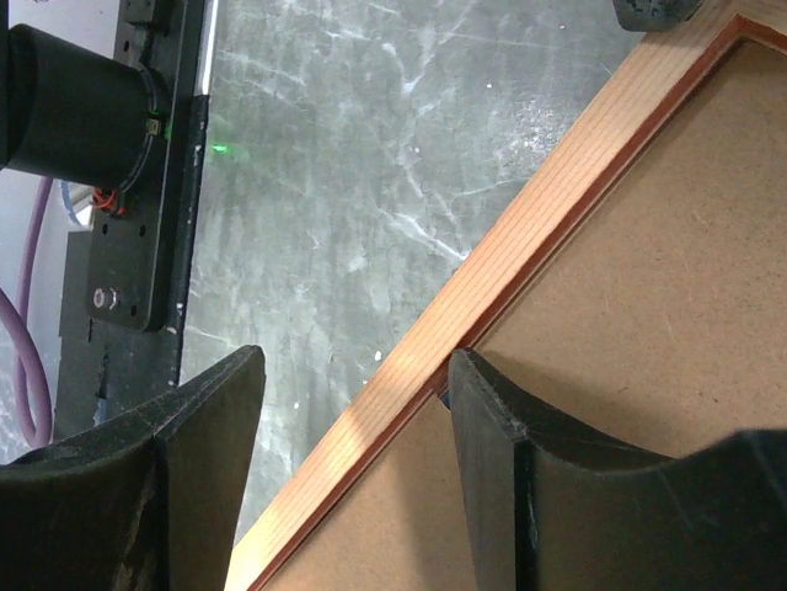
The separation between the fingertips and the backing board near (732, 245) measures 3.7 inches.
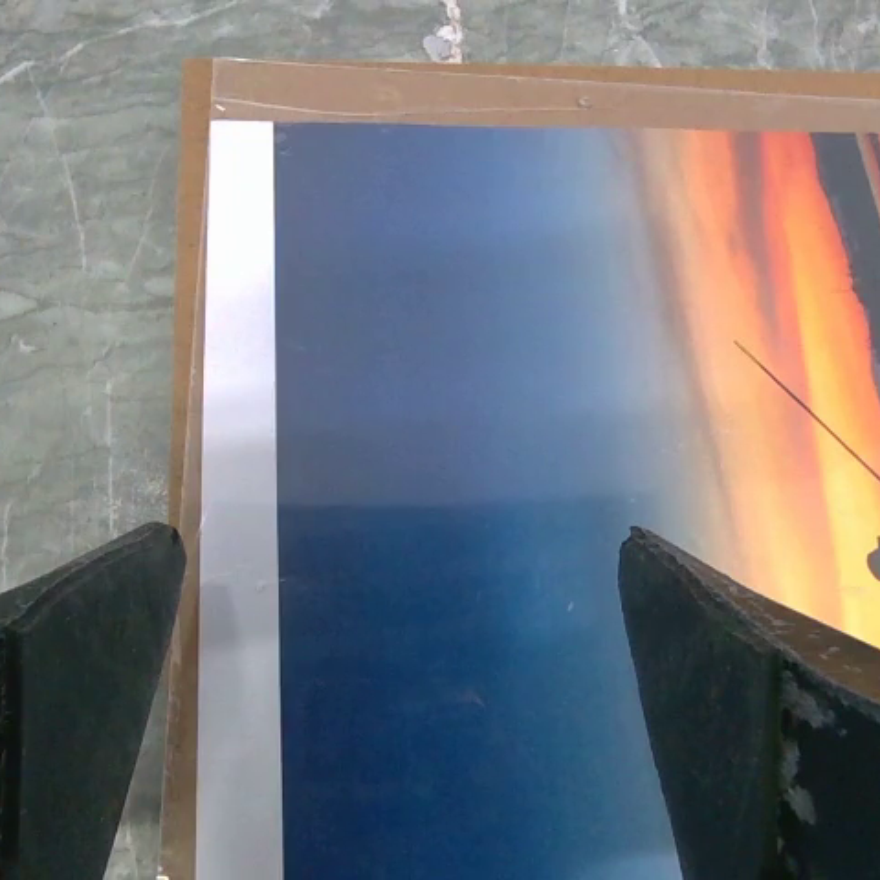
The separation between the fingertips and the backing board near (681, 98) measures 6.5 inches.
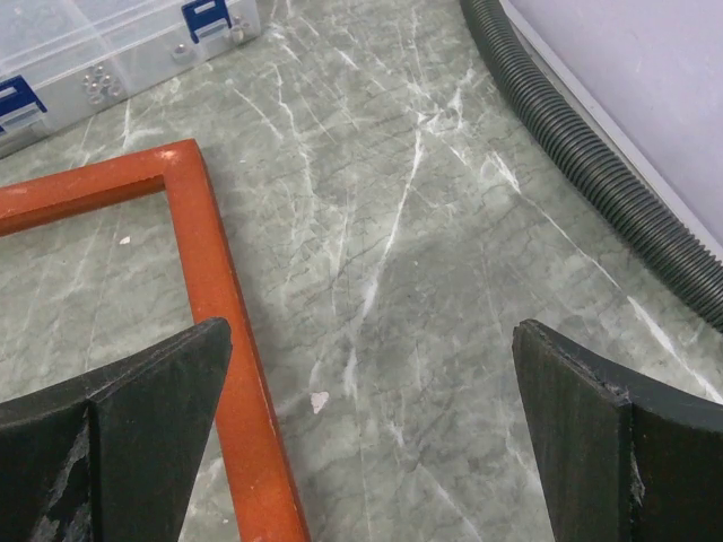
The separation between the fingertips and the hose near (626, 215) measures 6.3 inches.
